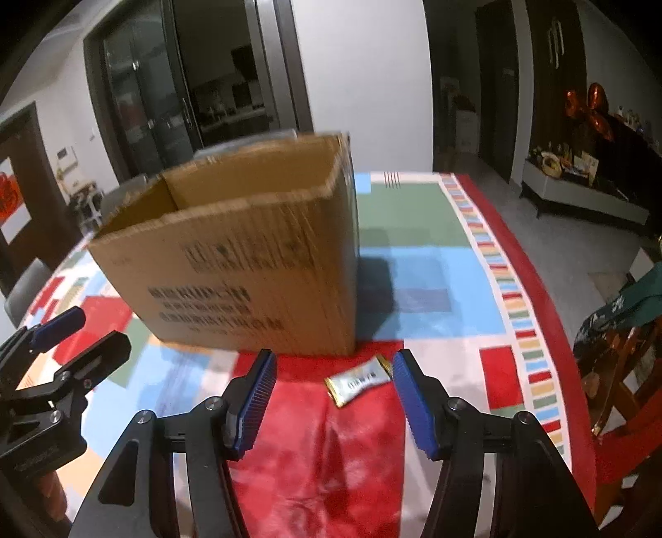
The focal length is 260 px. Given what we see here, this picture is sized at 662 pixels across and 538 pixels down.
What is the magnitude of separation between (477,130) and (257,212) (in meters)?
3.525

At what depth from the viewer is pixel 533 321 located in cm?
20.7

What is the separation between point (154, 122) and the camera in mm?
1124

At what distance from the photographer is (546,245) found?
1.325 m

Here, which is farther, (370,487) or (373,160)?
(373,160)

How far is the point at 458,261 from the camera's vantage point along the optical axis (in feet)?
0.935

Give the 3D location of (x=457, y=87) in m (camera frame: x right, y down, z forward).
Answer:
(1.550, -2.489, 2.218)

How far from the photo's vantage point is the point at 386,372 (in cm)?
19.9

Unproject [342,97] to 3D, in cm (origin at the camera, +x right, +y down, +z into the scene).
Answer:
(3.5, -88.3, 96.6)

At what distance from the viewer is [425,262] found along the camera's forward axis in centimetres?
29.2

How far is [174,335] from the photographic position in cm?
23.2

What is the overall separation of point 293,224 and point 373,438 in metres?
0.159

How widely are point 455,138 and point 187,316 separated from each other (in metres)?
3.468

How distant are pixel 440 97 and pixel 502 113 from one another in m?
0.882

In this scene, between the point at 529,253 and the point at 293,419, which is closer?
the point at 293,419

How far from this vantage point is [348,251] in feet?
0.546

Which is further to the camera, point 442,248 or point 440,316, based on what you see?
point 442,248

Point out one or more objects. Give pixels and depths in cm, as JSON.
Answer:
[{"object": "table", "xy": [418, 248], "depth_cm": 31.1}, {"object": "box", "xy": [248, 248], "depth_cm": 13.4}, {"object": "wrapped snack", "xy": [358, 380], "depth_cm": 19.3}]
